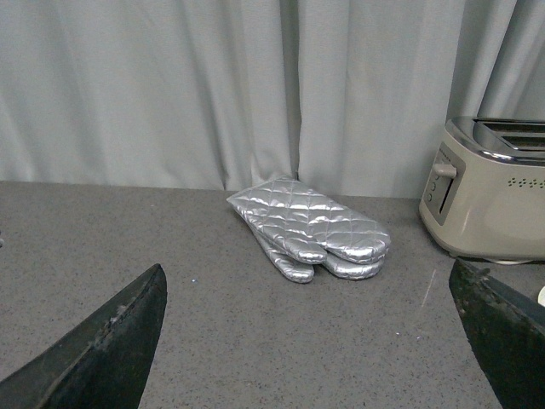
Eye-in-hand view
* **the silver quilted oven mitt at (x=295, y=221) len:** 28cm
